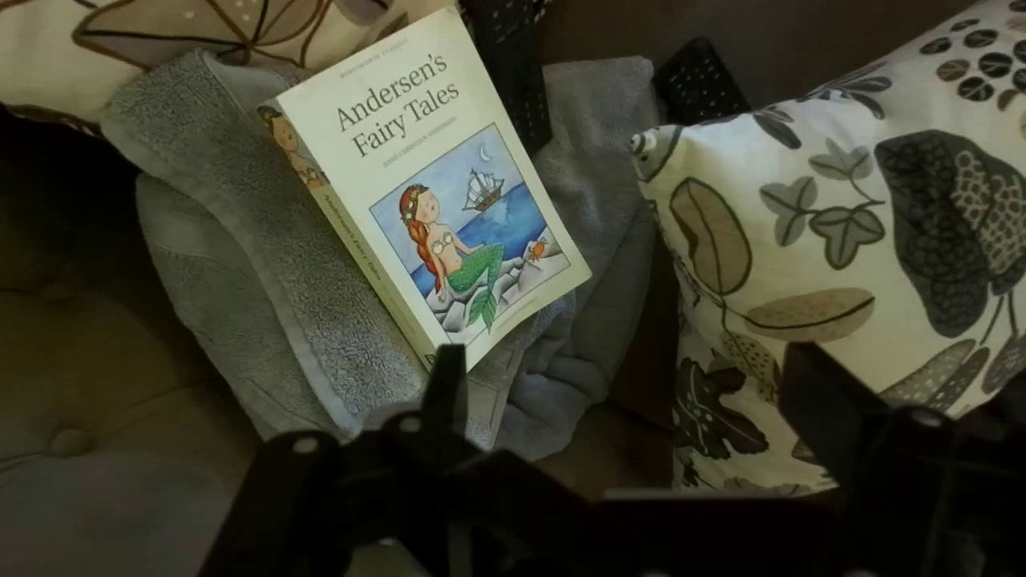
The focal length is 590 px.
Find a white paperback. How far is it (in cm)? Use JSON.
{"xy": [393, 131], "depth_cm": 33.5}
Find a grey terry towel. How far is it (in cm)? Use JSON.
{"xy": [276, 301], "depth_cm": 34.8}
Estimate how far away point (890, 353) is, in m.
0.377
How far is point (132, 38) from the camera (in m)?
0.269
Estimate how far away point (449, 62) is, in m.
0.351
